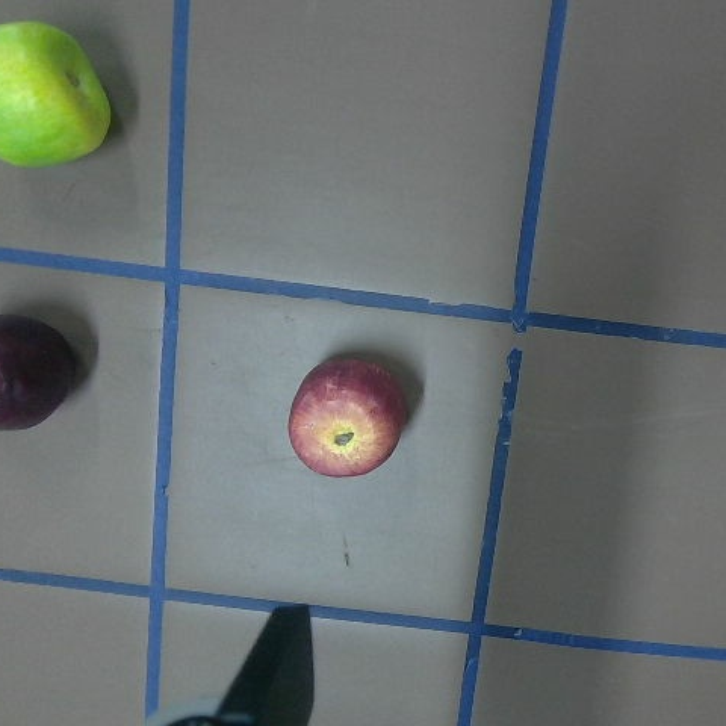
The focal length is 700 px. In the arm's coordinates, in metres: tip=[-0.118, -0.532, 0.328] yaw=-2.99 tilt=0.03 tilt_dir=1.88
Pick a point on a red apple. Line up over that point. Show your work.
Red apple: pixel (347, 419)
Going straight down, the gripper lands at: (485, 377)
Gap right in the image ≈ -0.088 m
Gap up in the image ≈ -0.014 m
Image right, in the arm's axes = (cos(yaw), sin(yaw)) = (cos(-2.99), sin(-2.99)) = (-0.989, -0.151)
Image up, in the arm's axes = (-sin(yaw), cos(yaw)) = (0.151, -0.989)
Move = gap right × image right + gap up × image up = -0.088 × (-0.989, -0.151) + (-0.014) × (0.151, -0.989) = (0.085, 0.027) m
Target = tip + move = (-0.118, -0.532) + (0.085, 0.027) = (-0.033, -0.505) m
Length of the move = √(0.085² + 0.027²) = 0.089 m
Already lined up (within 0.02 m)? 0.089 ≥ 0.02, so no
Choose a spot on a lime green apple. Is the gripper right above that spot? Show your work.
Lime green apple: pixel (44, 106)
Going straight down, the gripper lands at: (485, 377)
Gap right in the image ≈ -0.249 m
Gap up in the image ≈ 0.174 m
Image right, in the arm's axes = (cos(yaw), sin(yaw)) = (cos(-2.99), sin(-2.99)) = (-0.989, -0.151)
Image up, in the arm's axes = (-sin(yaw), cos(yaw)) = (0.151, -0.989)
Move = gap right × image right + gap up × image up = -0.249 × (-0.989, -0.151) + 0.174 × (0.151, -0.989) = (0.273, -0.134) m
Target = tip + move = (-0.118, -0.532) + (0.273, -0.134) = (0.155, -0.666) m
Length of the move = √(0.273² + (-0.134)²) = 0.304 m
Lined up (within 0.02 m)? 0.304 ≥ 0.02, so no
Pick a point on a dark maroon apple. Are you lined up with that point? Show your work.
Dark maroon apple: pixel (27, 362)
Going straight down, the gripper lands at: (485, 377)
Gap right in the image ≈ -0.288 m
Gap up in the image ≈ 0.025 m
Image right, in the arm's axes = (cos(yaw), sin(yaw)) = (cos(-2.99), sin(-2.99)) = (-0.989, -0.151)
Image up, in the arm's axes = (-sin(yaw), cos(yaw)) = (0.151, -0.989)
Move = gap right × image right + gap up × image up = -0.288 × (-0.989, -0.151) + 0.025 × (0.151, -0.989) = (0.289, 0.019) m
Target = tip + move = (-0.118, -0.532) + (0.289, 0.019) = (0.171, -0.513) m
Length of the move = √(0.289² + 0.019²) = 0.290 m
Lined up (within 0.02 m)? 0.290 ≥ 0.02, so no
